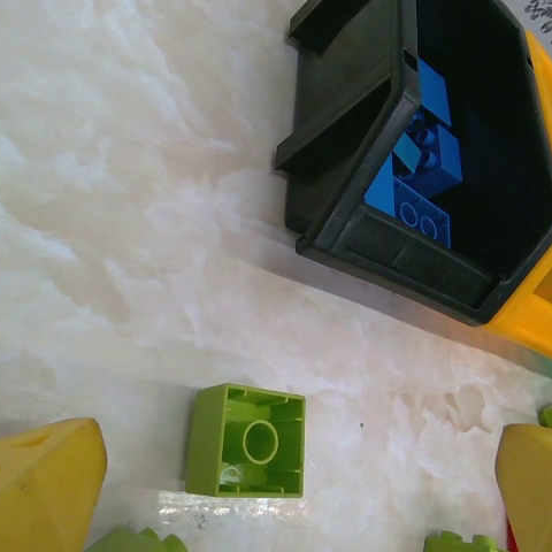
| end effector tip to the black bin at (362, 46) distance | 17 cm |
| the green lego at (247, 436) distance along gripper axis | 4 cm |
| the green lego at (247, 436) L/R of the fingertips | Left |
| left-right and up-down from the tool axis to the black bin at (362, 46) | Right by 3 cm and up by 8 cm |
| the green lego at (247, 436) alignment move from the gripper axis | Left by 2 cm and down by 4 cm |
